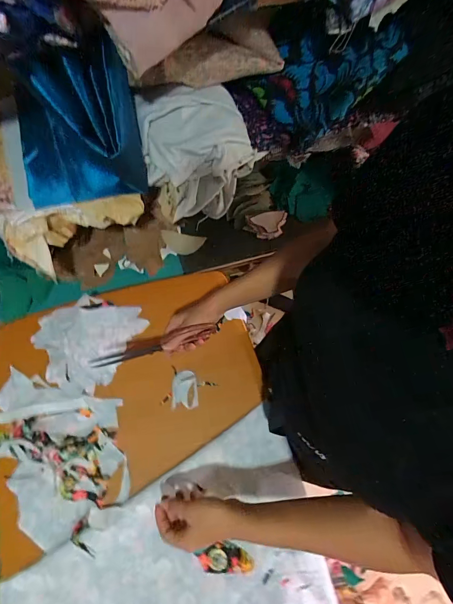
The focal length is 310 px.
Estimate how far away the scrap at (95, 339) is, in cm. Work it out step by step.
Opposite edges: (31, 341), (148, 322)
True span: about 22.7 cm
Span in the image = sqrt((148 - 31)^2 + (341 - 322)^2) = 119 px
Distance = focal length * true span / span in the image = 310 * 22.7 / 119 = 59.1 cm
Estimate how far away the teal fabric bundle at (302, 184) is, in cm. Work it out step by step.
Opposite edges: (310, 156), (310, 221)
True span: about 16.4 cm
Span in the image = 221 - 156 = 65 px
Distance = focal length * true span / span in the image = 310 * 16.4 / 65 = 78.2 cm
